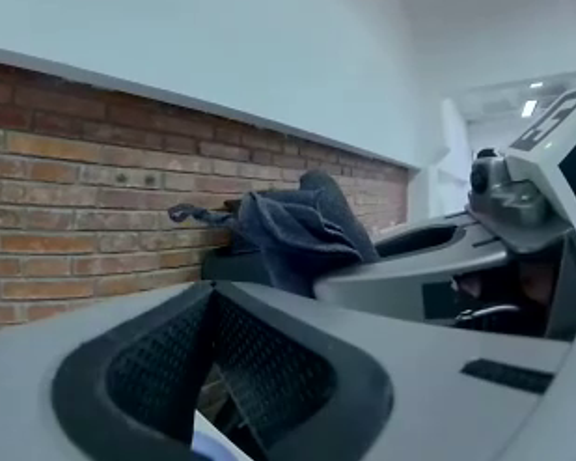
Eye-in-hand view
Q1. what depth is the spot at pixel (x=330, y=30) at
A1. 1180mm

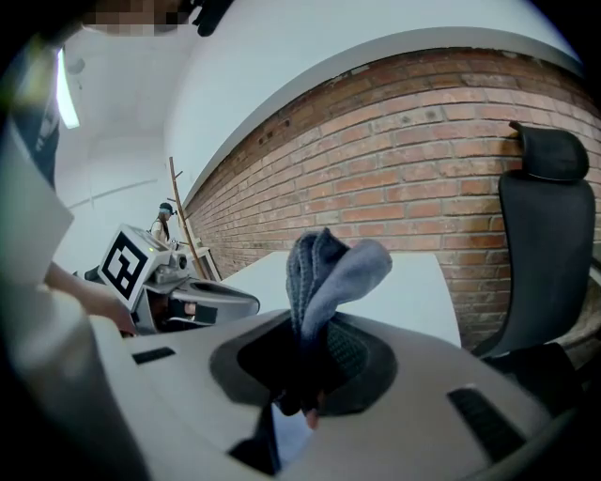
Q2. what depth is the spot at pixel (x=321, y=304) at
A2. 84mm

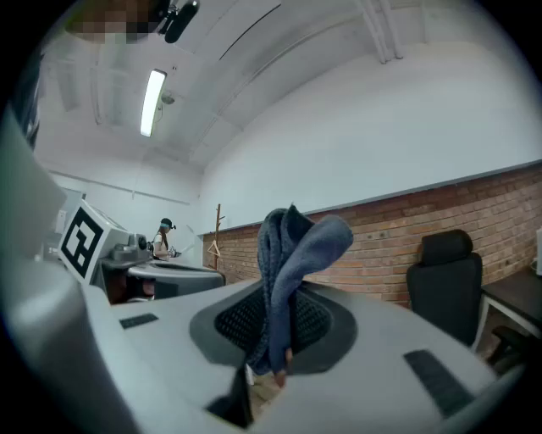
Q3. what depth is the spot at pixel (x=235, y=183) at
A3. 1754mm

